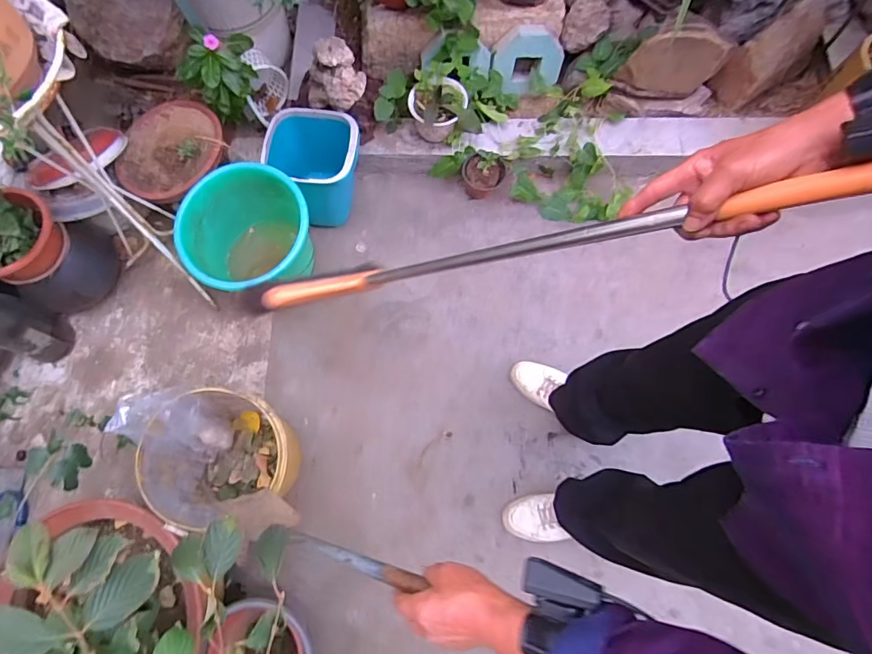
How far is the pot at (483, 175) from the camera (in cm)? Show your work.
Edge pixels: (476, 151), (476, 199)
Real size ~ 14.3 cm
Size in the image = 199 - 151 = 48 px
Focal length ~ 470 px
Distance = focal length * real size / size in the image = 470 * 14.3 / 48 = 140.0 cm
